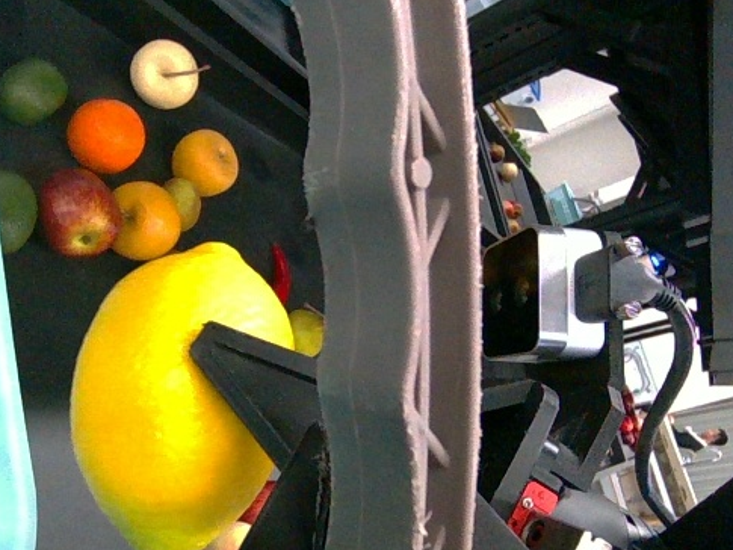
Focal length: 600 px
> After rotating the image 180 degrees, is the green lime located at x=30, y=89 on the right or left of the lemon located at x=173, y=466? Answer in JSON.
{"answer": "right"}
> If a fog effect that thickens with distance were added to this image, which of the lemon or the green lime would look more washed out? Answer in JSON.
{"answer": "the green lime"}
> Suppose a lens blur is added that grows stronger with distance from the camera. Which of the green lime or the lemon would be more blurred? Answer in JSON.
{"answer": "the green lime"}
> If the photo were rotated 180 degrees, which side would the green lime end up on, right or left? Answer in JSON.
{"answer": "right"}
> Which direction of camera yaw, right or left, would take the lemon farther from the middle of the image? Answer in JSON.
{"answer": "right"}
